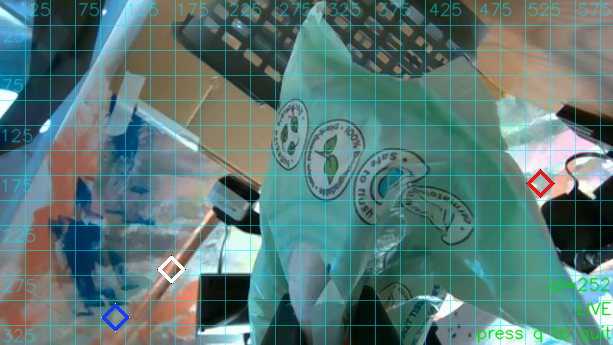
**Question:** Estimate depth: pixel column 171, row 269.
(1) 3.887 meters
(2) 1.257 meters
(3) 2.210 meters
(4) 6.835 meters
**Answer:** (2)

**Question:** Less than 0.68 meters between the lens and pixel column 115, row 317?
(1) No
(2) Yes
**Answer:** (1)

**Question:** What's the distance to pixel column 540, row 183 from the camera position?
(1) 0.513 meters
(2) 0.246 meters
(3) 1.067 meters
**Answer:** (3)

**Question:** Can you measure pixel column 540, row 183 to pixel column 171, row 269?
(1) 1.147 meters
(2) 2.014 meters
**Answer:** (1)

